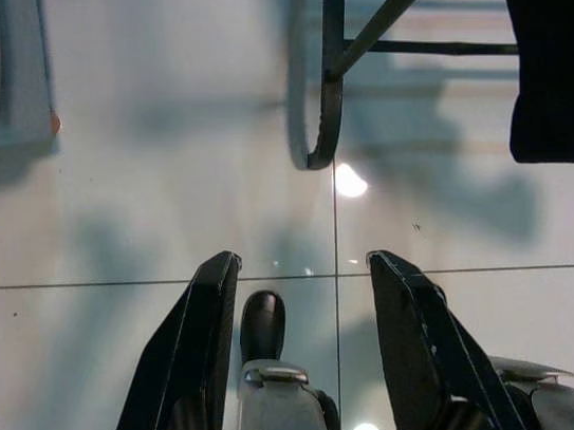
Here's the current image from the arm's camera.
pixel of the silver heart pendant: Silver heart pendant not found
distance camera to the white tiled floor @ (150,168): 0.651 m
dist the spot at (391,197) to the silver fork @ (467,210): Silver fork not visible
